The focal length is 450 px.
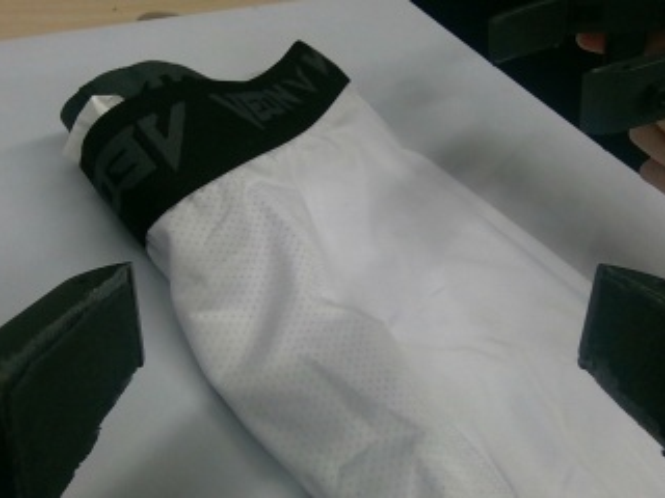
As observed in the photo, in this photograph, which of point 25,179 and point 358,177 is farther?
point 358,177

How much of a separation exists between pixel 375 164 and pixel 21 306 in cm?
17.4

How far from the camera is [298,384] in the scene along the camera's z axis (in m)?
0.142

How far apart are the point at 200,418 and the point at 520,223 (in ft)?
0.707

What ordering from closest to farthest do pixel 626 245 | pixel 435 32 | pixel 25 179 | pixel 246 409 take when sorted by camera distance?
pixel 246 409 < pixel 25 179 < pixel 626 245 < pixel 435 32

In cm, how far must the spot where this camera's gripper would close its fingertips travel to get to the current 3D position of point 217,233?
5.4

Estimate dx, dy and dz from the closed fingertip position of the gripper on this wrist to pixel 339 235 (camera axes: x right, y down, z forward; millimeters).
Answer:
(-3, -14, 89)

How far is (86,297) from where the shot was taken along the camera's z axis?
0.070 m

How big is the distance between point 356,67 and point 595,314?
26.6cm

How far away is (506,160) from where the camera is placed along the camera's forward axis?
0.313 m

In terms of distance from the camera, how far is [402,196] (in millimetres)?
240

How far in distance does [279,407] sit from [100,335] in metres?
0.080

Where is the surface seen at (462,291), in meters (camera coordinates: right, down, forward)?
(0.061, 0.020, 0.215)

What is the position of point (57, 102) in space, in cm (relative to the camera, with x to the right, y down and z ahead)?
(-11.8, -6.3, 18.8)

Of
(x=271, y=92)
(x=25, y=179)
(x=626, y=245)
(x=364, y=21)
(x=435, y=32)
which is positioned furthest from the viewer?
(x=435, y=32)

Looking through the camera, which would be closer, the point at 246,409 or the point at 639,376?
the point at 639,376

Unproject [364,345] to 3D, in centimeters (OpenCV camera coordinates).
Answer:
(1.1, 3.3, 15.5)

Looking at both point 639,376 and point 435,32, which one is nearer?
point 639,376

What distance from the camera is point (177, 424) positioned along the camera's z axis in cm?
13.0

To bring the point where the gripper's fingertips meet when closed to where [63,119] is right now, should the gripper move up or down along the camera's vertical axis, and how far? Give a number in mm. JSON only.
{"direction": "up", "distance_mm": 53}

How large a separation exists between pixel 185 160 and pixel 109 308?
81 mm

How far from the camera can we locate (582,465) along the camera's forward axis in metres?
0.181

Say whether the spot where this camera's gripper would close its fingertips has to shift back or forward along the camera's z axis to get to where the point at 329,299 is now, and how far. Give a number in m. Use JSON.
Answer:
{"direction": "forward", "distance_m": 0.048}

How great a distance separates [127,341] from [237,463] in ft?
0.226

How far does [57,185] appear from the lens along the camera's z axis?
16.3 cm

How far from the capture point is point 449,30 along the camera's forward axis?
0.456 meters

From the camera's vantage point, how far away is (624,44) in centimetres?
21.9
